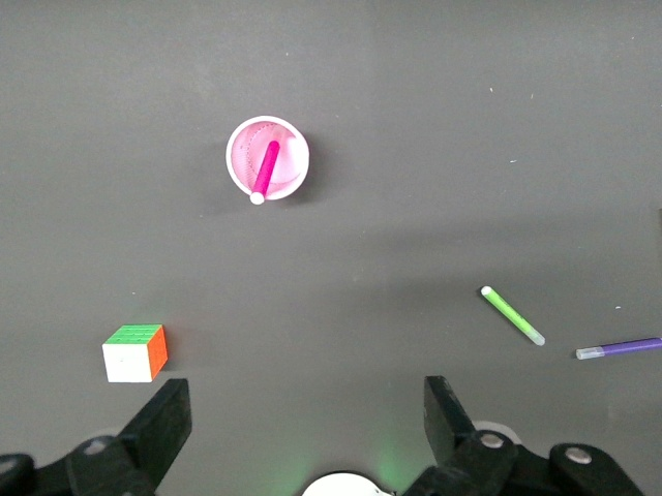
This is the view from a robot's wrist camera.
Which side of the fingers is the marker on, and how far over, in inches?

Left 2.6 in.

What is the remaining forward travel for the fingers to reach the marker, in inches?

11.8 in.

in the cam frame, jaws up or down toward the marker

Up.

